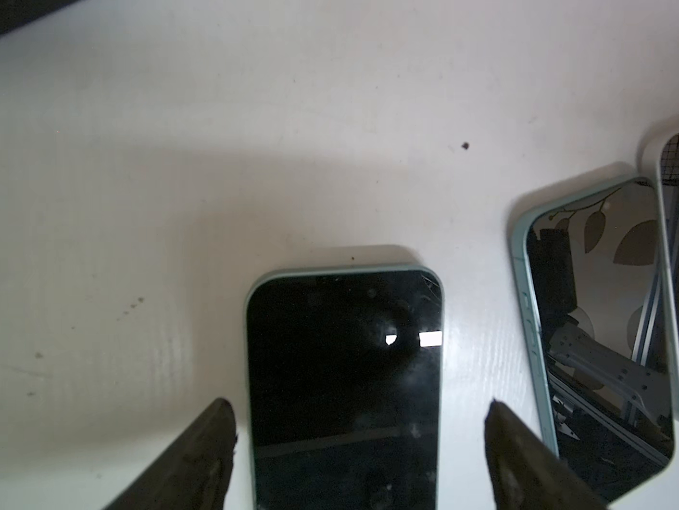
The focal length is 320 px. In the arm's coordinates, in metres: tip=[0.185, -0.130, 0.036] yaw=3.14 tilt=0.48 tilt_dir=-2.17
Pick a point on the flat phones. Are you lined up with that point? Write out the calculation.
Flat phones: pixel (345, 374)
Spot straight below the gripper: (340, 383)
Gap right in the image ≈ 0.002 m
Gap up in the image ≈ 0.003 m
Image right, in the arm's axes = (cos(yaw), sin(yaw)) = (cos(3.14), sin(3.14)) = (-1.000, 0.002)
Image up, in the arm's axes = (-sin(yaw), cos(yaw)) = (-0.002, -1.000)
Move = gap right * image right + gap up * image up = 0.002 * (-1.000, 0.002) + 0.003 * (-0.002, -1.000) = (-0.002, -0.003) m
Goal = tip + move = (0.185, -0.130) + (-0.002, -0.003) = (0.183, -0.133) m
Distance to move = sqrt((-0.002)^2 + (-0.003)^2) = 0.004 m
Lined up (within 0.02 m)? 0.004 < 0.02, so yes
